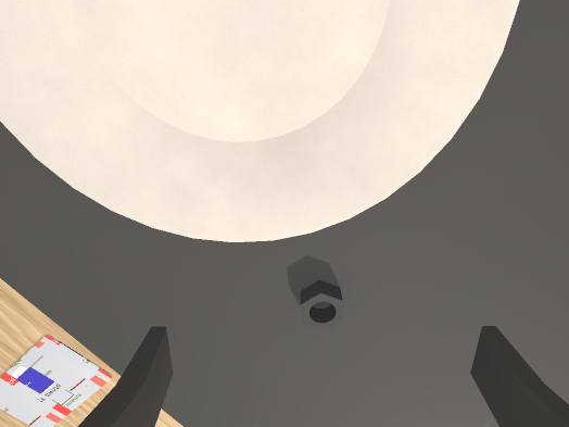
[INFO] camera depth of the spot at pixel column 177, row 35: 7 inches
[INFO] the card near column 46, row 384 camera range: 11 inches
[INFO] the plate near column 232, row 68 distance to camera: 7 inches
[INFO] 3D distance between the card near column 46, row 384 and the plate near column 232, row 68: 10 inches
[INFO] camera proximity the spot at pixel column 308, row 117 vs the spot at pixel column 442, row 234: the spot at pixel column 308, row 117
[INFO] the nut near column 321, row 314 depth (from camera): 10 inches
